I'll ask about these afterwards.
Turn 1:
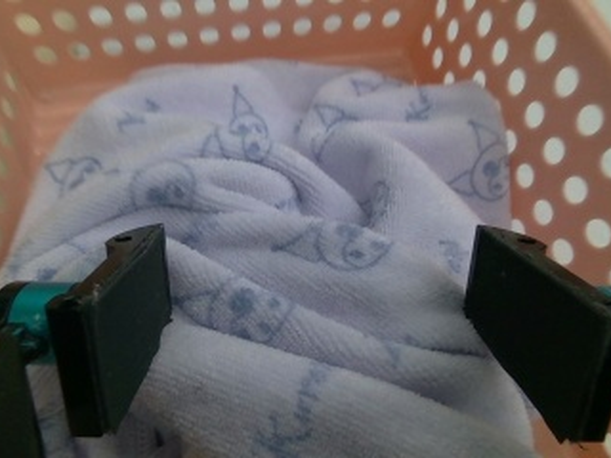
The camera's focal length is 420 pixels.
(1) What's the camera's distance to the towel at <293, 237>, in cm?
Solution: Approx. 10.9 centimeters.
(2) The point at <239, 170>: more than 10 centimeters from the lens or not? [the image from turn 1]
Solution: Yes.
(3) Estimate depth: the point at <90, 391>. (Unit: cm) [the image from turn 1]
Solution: Approx. 6.4 centimeters.
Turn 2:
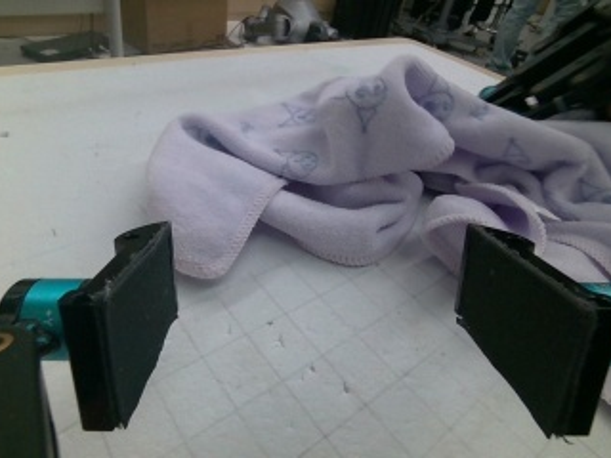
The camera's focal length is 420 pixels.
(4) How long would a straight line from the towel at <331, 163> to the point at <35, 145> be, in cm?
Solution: Approx. 17.4 centimeters.
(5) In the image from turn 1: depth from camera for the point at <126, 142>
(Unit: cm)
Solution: Approx. 14.4 centimeters.
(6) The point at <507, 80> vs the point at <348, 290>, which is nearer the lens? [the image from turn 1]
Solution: The point at <348, 290>.
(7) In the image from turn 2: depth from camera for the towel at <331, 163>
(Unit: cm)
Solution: Approx. 21.3 centimeters.
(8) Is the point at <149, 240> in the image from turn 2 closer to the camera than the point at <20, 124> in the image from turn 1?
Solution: Yes.
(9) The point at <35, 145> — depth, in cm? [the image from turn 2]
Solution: Approx. 23.3 centimeters.
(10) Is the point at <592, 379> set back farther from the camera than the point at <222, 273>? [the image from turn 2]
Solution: No.
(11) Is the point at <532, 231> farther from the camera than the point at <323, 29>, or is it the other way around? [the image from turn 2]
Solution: The point at <323, 29>.
